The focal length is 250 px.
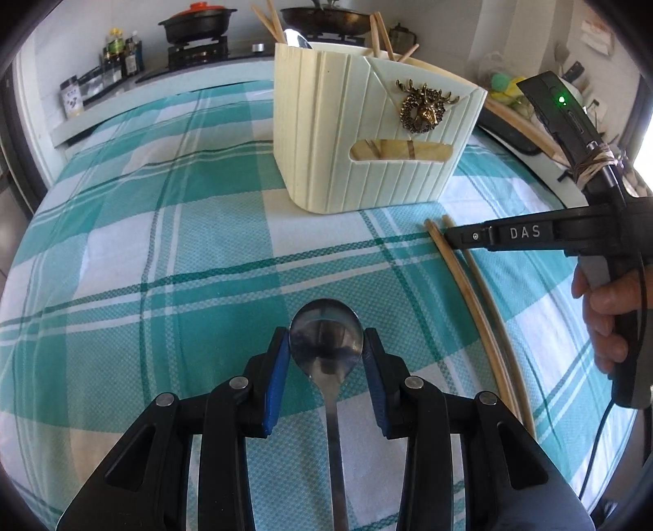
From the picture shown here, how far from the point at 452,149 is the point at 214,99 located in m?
0.425

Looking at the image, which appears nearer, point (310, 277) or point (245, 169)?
point (310, 277)

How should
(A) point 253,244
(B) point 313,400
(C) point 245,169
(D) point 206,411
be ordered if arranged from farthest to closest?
(C) point 245,169 > (A) point 253,244 > (B) point 313,400 > (D) point 206,411

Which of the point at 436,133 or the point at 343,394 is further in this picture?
the point at 436,133

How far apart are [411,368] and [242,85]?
57.6 centimetres

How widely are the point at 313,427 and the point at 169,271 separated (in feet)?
0.441

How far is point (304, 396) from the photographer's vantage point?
119mm

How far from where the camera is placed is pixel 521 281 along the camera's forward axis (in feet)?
0.602

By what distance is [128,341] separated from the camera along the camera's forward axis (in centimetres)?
11.8

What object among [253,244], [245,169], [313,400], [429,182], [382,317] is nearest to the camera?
[313,400]

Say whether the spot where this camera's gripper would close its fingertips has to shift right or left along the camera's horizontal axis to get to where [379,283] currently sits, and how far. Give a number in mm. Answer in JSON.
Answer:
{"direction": "right", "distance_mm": 37}

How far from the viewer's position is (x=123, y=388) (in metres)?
0.101

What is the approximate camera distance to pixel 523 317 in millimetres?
161

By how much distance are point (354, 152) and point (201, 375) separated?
16.6 cm

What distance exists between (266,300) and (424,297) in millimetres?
103

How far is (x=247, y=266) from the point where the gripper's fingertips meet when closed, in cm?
6.9

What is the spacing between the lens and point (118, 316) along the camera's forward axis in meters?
0.126

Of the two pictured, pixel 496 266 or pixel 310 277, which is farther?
pixel 496 266

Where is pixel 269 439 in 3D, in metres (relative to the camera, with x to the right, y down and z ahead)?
(-0.027, 0.084, 0.103)

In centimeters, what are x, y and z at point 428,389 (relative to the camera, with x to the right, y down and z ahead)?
(3.5, 4.0, 7.3)

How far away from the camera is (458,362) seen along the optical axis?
0.443ft

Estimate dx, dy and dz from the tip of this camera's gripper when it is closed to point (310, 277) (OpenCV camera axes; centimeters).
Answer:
(-0.9, -3.0, 3.1)

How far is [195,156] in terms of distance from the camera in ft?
0.768

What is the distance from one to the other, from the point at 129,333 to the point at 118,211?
13.4cm

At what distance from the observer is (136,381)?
106 millimetres

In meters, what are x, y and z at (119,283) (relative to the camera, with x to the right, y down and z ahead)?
(-0.149, 0.010, 0.138)

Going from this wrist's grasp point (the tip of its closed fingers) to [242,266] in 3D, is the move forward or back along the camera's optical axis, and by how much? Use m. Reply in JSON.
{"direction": "forward", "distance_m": 0.030}
